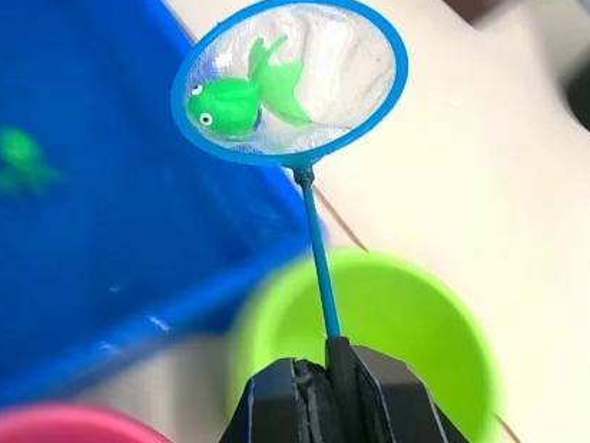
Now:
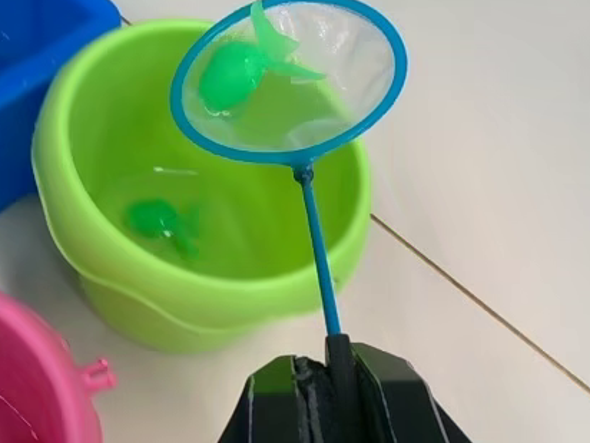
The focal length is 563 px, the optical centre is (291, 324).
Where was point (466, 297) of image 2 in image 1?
out of view
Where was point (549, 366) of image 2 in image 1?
out of view
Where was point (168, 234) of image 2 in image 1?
hidden
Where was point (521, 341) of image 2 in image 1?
out of view
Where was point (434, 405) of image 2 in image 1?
on the gripper
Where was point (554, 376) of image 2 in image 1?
out of view
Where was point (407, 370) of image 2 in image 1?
on the gripper
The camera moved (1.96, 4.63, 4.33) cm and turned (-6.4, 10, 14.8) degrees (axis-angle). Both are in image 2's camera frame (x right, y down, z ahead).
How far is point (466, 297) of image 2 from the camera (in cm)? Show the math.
Same point in image 1: out of view, so can't triangulate
Depth by eye ≈ 30.5 cm
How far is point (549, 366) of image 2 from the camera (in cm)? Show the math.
Same point in image 1: out of view, so can't triangulate
Depth by eye ≈ 30.4 cm
